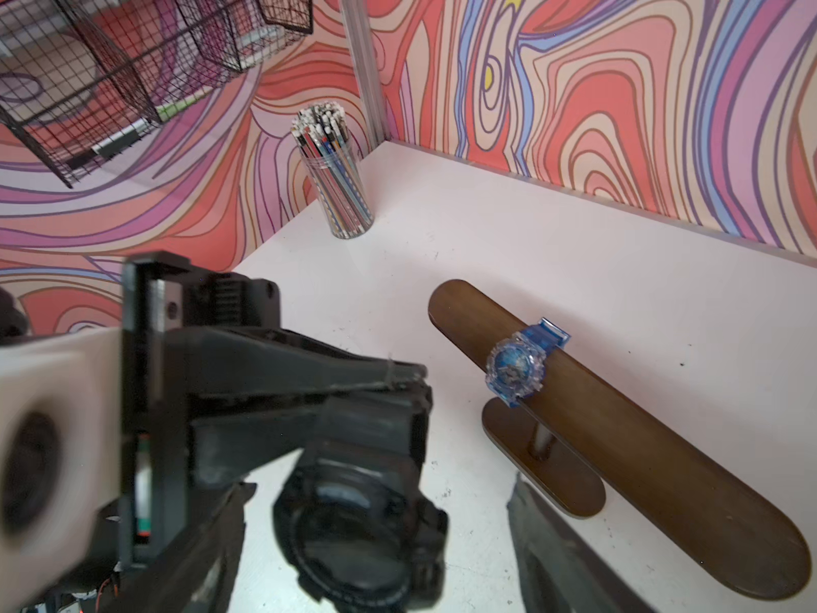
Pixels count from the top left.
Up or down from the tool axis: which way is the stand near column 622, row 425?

Down

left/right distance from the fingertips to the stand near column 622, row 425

Right: 5.9 in

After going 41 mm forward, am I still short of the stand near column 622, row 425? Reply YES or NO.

YES

